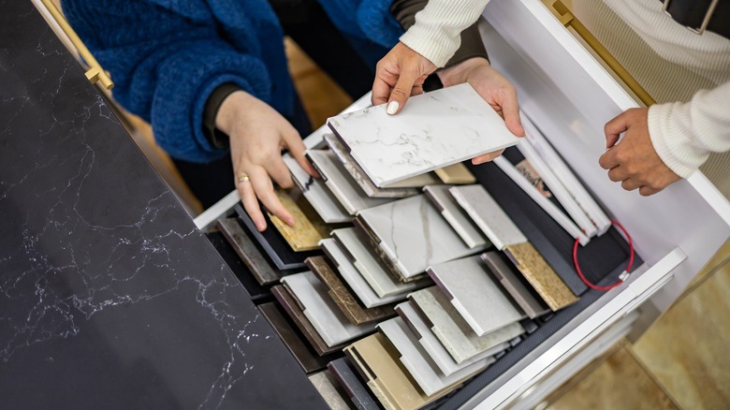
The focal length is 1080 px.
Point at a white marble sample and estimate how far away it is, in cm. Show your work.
Location: (421, 134)
Endpoints: (344, 145), (503, 121)
Size in pixels = sqrt((503 - 344)^2 + (145 - 121)^2) = 161 px
Actual size: about 17.5 cm
Distance = focal length * actual size / size in pixels = 1080 * 17.5 / 161 = 117.4 cm
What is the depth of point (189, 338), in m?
1.042
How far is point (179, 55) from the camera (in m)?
1.406
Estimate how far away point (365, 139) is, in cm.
114.4
